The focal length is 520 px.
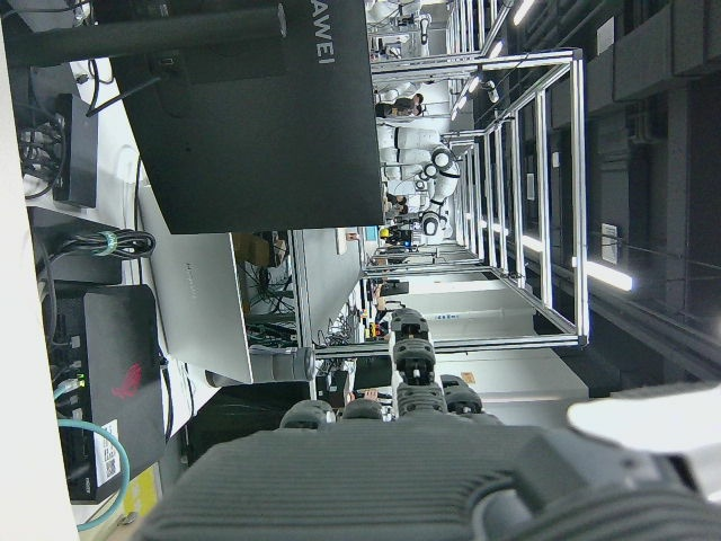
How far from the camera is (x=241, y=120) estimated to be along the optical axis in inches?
25.75

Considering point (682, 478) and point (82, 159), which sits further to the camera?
point (82, 159)

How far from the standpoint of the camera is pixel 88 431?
24.86 inches

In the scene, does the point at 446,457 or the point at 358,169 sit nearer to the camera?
the point at 446,457

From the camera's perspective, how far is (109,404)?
26.85 inches

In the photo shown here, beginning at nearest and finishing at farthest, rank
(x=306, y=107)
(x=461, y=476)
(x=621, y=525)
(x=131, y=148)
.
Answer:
(x=621, y=525) < (x=461, y=476) < (x=306, y=107) < (x=131, y=148)

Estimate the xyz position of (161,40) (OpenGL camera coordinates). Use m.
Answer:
(-0.207, 0.243, -0.540)

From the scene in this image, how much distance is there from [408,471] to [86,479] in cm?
66.9

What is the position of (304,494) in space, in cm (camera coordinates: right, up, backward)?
(-0.9, -3.6, -8.6)

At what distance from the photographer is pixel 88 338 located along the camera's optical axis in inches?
25.38

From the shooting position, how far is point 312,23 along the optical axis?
580mm

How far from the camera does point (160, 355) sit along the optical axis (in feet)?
2.76

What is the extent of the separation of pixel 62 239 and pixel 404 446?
631 millimetres

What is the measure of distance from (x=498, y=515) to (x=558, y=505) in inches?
0.46

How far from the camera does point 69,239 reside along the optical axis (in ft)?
2.02

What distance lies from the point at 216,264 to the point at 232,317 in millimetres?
86

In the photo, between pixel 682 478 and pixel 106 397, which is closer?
pixel 682 478

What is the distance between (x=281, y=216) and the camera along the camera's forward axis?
0.73m

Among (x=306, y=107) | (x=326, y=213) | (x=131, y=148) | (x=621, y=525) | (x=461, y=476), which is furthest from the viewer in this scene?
(x=131, y=148)

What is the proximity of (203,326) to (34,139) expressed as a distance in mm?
368

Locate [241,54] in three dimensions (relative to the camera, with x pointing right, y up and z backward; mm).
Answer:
(-137, 251, -595)

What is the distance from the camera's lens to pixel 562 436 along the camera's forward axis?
7.6 cm

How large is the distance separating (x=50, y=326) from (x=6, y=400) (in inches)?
5.23
